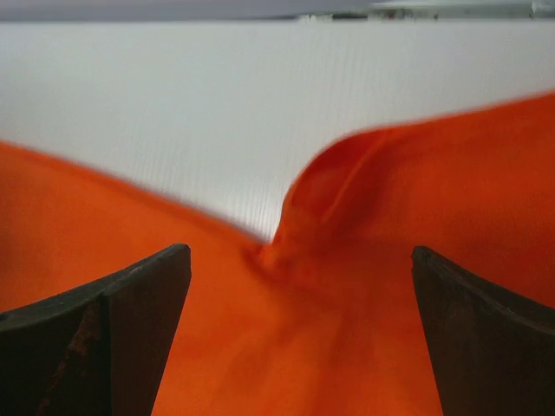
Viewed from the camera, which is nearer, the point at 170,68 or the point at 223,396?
the point at 223,396

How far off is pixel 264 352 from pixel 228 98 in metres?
0.146

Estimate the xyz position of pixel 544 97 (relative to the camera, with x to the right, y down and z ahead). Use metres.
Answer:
(0.112, -0.047, 0.147)

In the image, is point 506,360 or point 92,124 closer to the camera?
point 506,360

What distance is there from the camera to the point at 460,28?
165 mm

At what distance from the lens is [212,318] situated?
216 millimetres

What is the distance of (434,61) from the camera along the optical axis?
0.558 ft

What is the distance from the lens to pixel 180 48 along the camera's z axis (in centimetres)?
24.7

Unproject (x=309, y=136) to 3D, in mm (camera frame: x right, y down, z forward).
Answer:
(17, -38, 200)

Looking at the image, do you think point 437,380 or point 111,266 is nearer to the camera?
point 437,380

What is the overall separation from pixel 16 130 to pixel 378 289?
32.2 centimetres

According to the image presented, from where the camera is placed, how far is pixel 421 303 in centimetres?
13.1

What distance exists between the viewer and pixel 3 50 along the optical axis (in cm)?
34.2

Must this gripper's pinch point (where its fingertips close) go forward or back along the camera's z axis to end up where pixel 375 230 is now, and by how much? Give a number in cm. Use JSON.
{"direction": "forward", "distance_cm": 2.9}

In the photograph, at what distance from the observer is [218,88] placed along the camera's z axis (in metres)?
0.231

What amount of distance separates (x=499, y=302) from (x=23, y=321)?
100 mm

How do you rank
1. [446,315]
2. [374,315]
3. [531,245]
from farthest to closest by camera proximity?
1. [374,315]
2. [531,245]
3. [446,315]

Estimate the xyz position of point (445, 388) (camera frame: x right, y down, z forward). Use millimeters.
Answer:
(50, 53, 106)

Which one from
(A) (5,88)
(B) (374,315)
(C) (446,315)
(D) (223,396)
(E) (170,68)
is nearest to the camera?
(C) (446,315)

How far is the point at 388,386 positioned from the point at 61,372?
0.147 meters

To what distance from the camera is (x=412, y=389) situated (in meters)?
0.171

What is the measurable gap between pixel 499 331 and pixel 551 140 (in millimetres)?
112

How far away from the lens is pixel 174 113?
0.813ft

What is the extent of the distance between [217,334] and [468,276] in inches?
5.93

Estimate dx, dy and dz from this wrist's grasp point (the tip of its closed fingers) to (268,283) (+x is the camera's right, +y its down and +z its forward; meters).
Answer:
(-0.013, 0.021, 0.048)

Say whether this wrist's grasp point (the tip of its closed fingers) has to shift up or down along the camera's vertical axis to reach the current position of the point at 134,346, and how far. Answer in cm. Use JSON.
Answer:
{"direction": "down", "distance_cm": 2.0}

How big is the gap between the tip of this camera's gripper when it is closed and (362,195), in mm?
50
